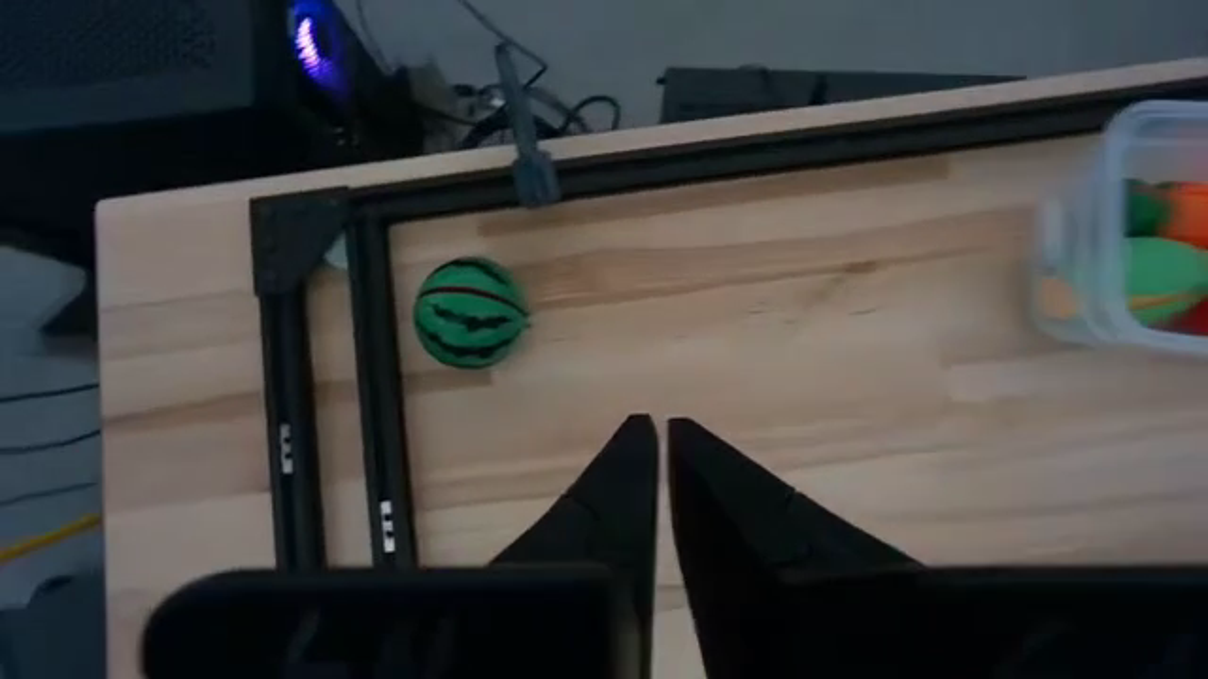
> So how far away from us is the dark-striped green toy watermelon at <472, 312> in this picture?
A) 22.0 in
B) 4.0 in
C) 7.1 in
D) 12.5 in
D)
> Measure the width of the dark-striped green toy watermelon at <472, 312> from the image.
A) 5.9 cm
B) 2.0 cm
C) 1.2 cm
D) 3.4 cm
A)
